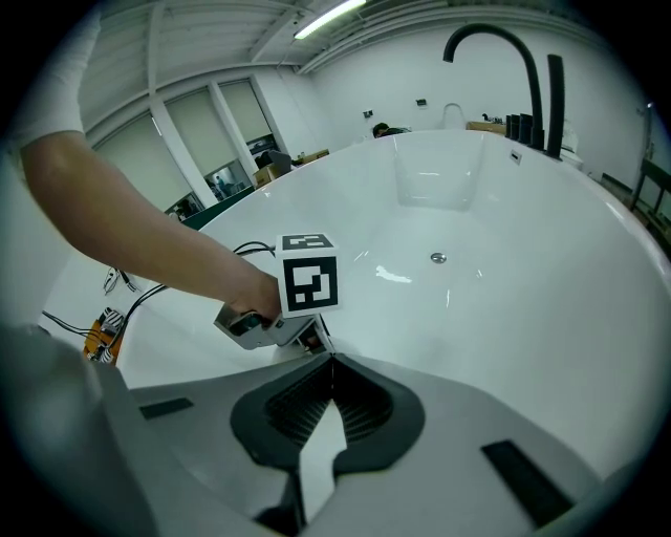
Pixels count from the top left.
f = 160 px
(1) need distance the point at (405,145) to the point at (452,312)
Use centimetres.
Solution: 101.0 centimetres
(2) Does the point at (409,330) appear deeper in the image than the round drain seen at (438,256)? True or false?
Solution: false
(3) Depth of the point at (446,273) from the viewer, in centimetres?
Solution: 52.2 centimetres
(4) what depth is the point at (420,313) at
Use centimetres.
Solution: 46.2 centimetres
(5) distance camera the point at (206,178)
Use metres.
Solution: 1.805 metres
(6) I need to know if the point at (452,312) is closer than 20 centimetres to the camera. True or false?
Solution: false
